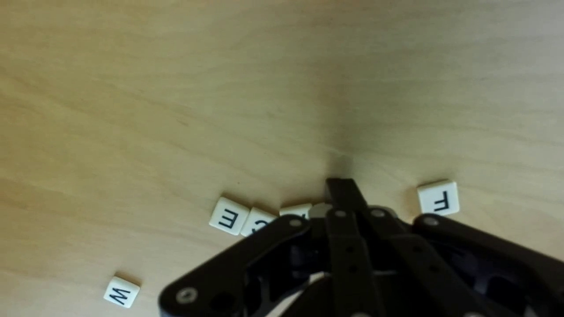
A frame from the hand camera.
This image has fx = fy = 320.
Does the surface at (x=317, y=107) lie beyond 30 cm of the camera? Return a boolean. false
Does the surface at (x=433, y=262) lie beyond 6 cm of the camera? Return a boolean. true
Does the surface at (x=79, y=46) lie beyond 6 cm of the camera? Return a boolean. true
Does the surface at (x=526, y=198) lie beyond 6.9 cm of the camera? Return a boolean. true
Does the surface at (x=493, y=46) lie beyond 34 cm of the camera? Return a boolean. false
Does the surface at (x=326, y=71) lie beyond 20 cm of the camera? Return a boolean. false
